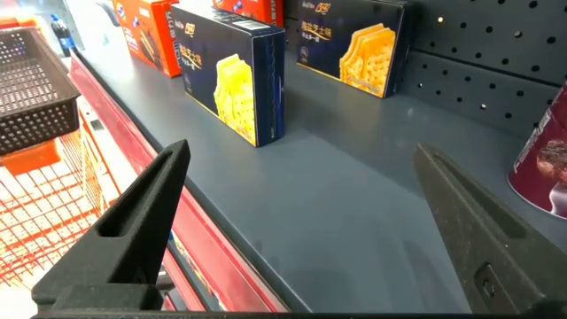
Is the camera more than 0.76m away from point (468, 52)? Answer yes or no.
No
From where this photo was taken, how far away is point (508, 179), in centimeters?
32.8
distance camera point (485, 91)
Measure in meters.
0.426
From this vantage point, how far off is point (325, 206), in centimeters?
30.1
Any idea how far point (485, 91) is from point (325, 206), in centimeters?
32.3
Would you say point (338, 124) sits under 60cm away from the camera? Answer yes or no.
Yes
